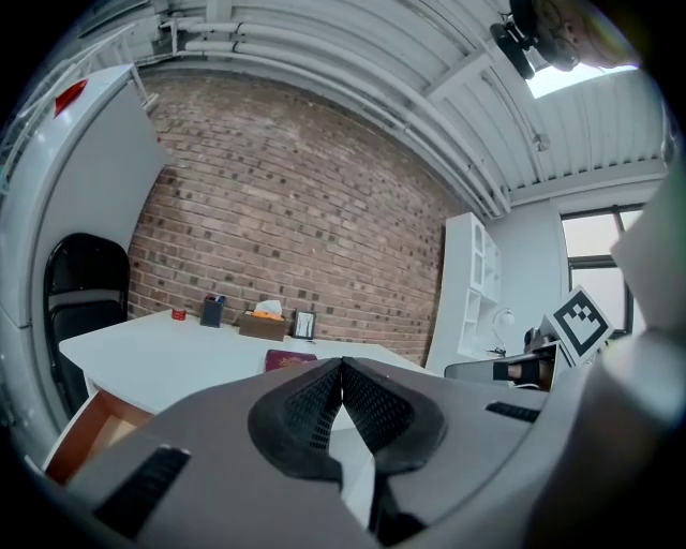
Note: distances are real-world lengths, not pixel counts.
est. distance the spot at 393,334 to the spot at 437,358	0.446 meters
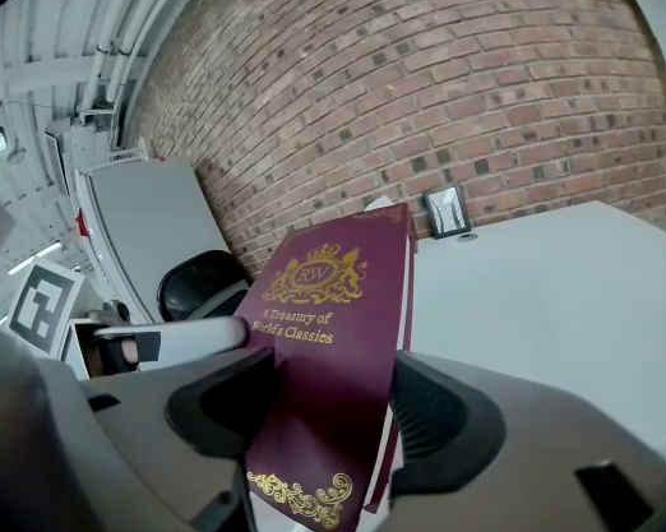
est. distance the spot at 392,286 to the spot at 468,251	0.425 meters
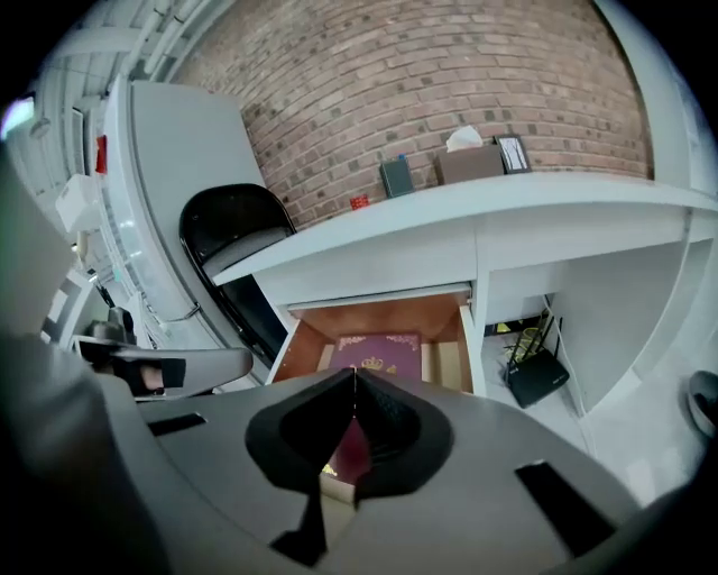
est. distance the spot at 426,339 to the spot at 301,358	0.229 meters
